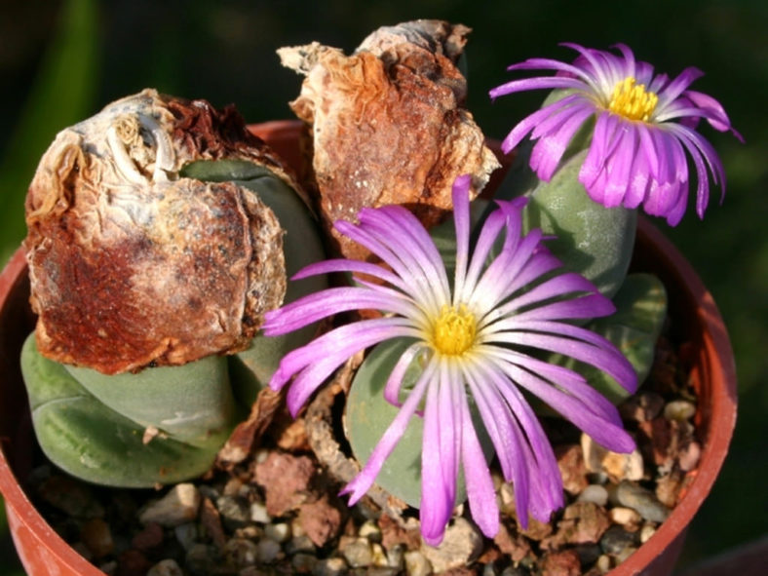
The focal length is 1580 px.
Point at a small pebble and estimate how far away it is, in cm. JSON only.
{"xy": [611, 460], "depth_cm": 16.5}
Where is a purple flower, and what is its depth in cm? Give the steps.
Position in the image: (463, 354)
Endpoints: (337, 228), (630, 450)
Span in the image = √((630 − 337)² + (450 − 228)²) = 368 px
Actual span ≈ 3.2 cm
Distance = focal length × actual span ÷ span in the image = 1580 × 3.2 ÷ 368 = 13.7 cm
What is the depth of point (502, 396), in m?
0.139
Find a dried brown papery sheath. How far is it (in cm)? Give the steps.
Position in the image: (149, 238)
Endpoints: (124, 370), (176, 99)
Span in the image = √((176 − 124)² + (370 − 99)²) = 276 px
Actual span ≈ 2.5 cm
Distance = focal length × actual span ÷ span in the image = 1580 × 2.5 ÷ 276 = 14.3 cm
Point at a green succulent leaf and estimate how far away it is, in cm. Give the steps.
Position in the image: (295, 259)
Endpoints: (254, 398), (264, 168)
Span in the image = √((264 − 254)² + (398 − 168)²) = 230 px
Actual span ≈ 2.2 cm
Distance = focal length × actual span ÷ span in the image = 1580 × 2.2 ÷ 230 = 15.1 cm
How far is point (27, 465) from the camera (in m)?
0.167
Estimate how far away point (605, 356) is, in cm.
13.7
